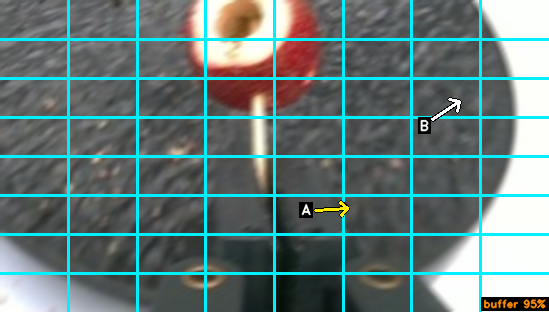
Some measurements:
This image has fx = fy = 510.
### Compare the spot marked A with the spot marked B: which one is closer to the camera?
the spot marked A

